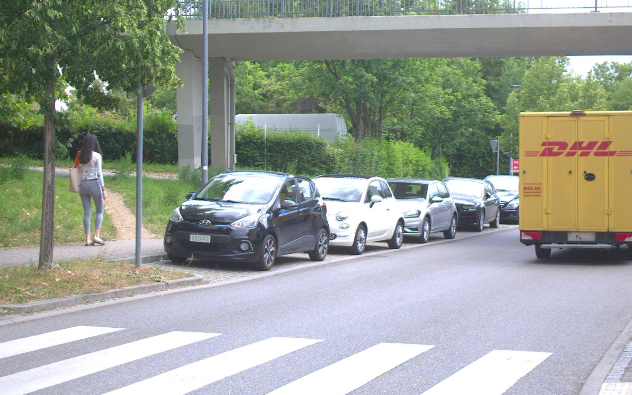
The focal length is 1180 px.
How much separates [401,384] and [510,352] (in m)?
1.94

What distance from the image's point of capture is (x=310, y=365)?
9096 mm

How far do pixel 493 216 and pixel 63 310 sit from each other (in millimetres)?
22579

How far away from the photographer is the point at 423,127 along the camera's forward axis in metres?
56.7

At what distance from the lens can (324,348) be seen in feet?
32.7

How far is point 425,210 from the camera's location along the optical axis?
2658 centimetres

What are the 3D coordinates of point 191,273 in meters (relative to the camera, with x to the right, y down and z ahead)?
(-1.69, 1.03, 16.13)

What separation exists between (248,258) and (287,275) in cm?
66

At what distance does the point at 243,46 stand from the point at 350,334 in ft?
69.7

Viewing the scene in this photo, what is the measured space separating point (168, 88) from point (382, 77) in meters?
26.2

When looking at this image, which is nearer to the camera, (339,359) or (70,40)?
(339,359)

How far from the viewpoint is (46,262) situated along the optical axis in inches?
606

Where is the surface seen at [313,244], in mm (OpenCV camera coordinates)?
(-41, 778, 19476)

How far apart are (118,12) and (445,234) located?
18.6m

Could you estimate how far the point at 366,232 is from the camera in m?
22.1

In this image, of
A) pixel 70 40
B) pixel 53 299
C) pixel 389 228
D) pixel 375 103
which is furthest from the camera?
pixel 375 103

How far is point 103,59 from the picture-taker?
47.4ft

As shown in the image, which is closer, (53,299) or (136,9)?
(53,299)

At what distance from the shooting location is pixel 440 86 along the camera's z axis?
4956cm

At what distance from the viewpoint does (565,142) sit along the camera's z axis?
20.5 m

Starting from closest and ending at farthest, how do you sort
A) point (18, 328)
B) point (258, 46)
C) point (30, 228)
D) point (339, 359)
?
point (339, 359) < point (18, 328) < point (30, 228) < point (258, 46)

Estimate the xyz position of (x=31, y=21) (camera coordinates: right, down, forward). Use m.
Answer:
(-3.42, -2.10, 14.18)

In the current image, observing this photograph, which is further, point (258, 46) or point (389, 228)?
point (258, 46)
